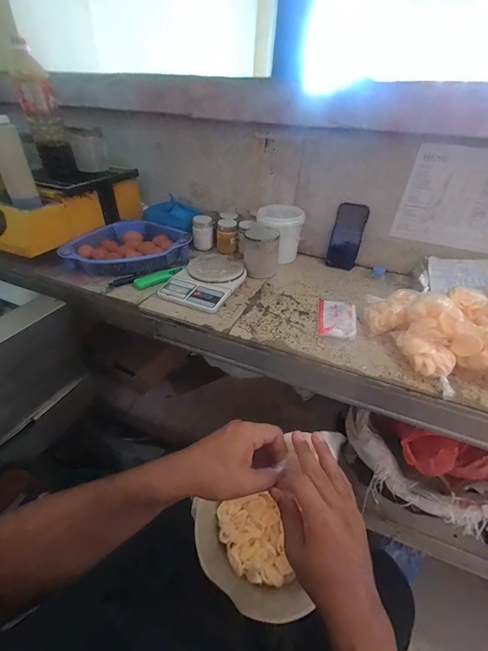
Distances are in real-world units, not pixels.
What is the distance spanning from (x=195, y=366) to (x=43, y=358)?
0.461 m

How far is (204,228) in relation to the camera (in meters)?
0.819

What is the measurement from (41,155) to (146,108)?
0.292m

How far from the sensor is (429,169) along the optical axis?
0.663m

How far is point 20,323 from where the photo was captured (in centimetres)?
56.7

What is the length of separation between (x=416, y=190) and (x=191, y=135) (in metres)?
0.599

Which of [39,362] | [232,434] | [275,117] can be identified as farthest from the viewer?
[275,117]

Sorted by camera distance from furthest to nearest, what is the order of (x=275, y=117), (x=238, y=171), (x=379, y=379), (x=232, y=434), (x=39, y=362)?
(x=238, y=171) → (x=275, y=117) → (x=39, y=362) → (x=379, y=379) → (x=232, y=434)

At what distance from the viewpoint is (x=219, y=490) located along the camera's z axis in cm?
30.0

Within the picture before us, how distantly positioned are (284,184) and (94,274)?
546 millimetres

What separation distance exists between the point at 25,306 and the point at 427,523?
1.024 metres

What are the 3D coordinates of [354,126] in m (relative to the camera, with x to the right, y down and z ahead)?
(0.246, -0.442, 0.658)

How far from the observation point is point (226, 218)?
33.00 inches

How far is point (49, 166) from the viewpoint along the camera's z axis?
2.501ft

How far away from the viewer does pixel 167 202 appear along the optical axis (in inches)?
33.57

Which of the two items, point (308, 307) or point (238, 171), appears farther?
point (238, 171)

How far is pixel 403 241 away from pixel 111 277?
73.6 cm

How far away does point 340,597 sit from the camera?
25.4 cm

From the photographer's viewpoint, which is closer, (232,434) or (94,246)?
(232,434)

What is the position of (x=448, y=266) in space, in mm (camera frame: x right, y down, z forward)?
(486, -140, 701)

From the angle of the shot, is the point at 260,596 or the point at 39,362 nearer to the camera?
the point at 260,596

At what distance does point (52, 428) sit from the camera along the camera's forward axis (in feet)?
2.454

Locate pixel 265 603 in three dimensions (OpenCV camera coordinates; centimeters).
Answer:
(3.7, 47.8, 50.8)
